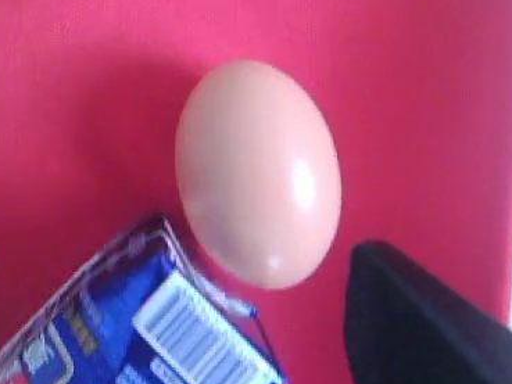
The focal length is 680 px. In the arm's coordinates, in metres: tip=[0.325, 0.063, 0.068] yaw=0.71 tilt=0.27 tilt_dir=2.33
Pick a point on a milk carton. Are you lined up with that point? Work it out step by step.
Milk carton: at (135, 369)
Going straight down, the gripper lands at: (163, 212)
Offset right in the picture: about -0.006 m
Offset up in the picture: about -0.028 m
Picture right, in the arm's axes = (cos(yaw), sin(yaw)) = (cos(0.71), sin(0.71)) = (0.758, 0.652)
Picture up, in the arm's axes = (-sin(yaw), cos(yaw)) = (-0.652, 0.758)
Move = offset right * picture right + offset up * picture up = -0.006 * (0.758, 0.652) + (-0.028) * (-0.652, 0.758) = (0.014, -0.025) m
Target = tip + move = (0.325, 0.063) + (0.014, -0.025) = (0.339, 0.038) m
Distance to move = sqrt(0.014^2 + (-0.025)^2) = 0.029 m
Lined up (within 0.02 m)? 0.029 >= 0.02, so no
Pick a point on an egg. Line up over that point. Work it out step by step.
Egg: at (258, 172)
Going straight down, the gripper lands at: (163, 212)
Offset right in the picture: about 0.022 m
Offset up in the picture: about 0.015 m
Picture right, in the arm's axes = (cos(yaw), sin(yaw)) = (cos(0.71), sin(0.71)) = (0.758, 0.652)
Picture up, in the arm's axes = (-sin(yaw), cos(yaw)) = (-0.652, 0.758)
Move = offset right * picture right + offset up * picture up = 0.022 * (0.758, 0.652) + 0.015 * (-0.652, 0.758) = (0.007, 0.026) m
Target = tip + move = (0.325, 0.063) + (0.007, 0.026) = (0.332, 0.089) m
Distance to move = sqrt(0.007^2 + 0.026^2) = 0.027 m
Lined up to begin with (within 0.02 m)? 0.027 >= 0.02, so no
